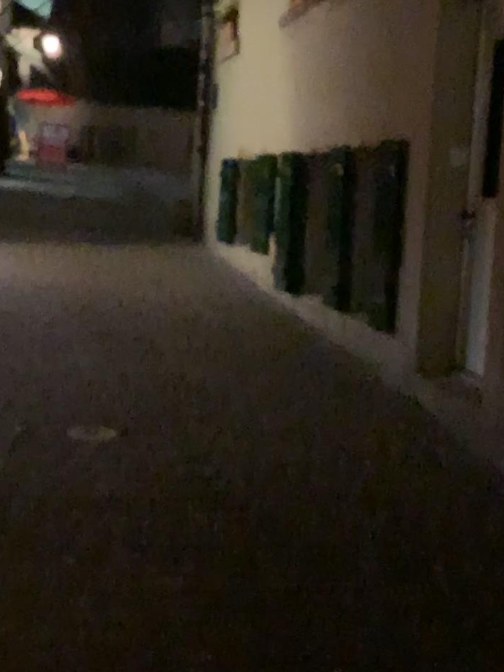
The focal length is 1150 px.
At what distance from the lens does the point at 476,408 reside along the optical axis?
16.1ft

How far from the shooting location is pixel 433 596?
10.5 ft

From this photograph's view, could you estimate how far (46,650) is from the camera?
273 cm

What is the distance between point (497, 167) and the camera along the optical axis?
15.8 feet

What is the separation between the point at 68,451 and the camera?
425 cm

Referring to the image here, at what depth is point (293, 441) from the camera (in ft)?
15.2

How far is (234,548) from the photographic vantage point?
3.45m
